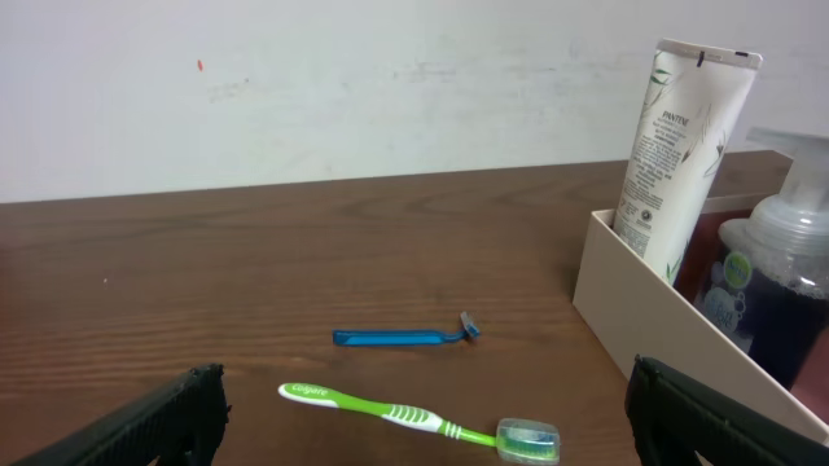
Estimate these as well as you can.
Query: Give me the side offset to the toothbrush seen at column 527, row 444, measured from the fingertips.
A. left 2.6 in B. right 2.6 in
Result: B
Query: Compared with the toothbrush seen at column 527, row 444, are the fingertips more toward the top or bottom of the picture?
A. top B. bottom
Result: A
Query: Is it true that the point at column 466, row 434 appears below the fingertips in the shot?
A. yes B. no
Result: A
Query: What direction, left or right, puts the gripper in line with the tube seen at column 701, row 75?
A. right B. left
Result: A
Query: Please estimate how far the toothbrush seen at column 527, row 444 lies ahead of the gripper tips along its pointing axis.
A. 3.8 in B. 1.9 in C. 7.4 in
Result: A
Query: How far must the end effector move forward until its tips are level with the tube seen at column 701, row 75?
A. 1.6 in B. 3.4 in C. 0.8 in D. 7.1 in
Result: D
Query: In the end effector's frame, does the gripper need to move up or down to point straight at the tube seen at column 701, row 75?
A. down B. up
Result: B
